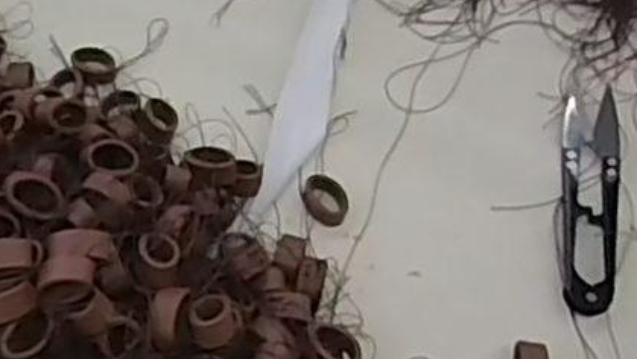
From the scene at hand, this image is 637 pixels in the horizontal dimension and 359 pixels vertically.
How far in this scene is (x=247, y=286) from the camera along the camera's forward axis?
33.5cm

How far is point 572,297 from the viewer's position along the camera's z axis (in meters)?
0.363

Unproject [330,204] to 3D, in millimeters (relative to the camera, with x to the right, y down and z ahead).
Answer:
(4, 10, 375)

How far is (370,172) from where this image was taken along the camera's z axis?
385 mm

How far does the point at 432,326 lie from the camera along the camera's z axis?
36.1cm

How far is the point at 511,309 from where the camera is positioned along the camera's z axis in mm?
366

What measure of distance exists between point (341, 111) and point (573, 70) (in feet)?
0.356

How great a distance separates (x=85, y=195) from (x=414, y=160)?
144 millimetres

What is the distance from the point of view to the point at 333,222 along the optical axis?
1.227 feet

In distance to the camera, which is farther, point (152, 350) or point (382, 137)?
point (382, 137)

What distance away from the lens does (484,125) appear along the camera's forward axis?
0.401 meters

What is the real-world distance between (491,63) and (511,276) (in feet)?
0.334

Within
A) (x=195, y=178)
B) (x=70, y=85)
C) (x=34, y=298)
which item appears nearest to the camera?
(x=34, y=298)

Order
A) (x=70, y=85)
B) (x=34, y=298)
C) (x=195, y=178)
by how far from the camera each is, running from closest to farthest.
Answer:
(x=34, y=298)
(x=195, y=178)
(x=70, y=85)

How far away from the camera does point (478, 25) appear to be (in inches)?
16.85

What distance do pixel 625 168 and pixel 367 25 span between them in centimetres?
12.5

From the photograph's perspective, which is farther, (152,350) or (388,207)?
(388,207)

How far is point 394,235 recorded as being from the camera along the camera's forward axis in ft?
1.232

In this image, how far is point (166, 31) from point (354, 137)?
102mm

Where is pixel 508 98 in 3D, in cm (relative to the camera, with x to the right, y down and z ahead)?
(8.3, -3.7, 41.0)

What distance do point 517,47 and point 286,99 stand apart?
0.115m

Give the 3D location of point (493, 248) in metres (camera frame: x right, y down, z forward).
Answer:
(0.069, 0.027, 0.377)

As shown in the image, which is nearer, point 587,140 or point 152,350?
point 152,350
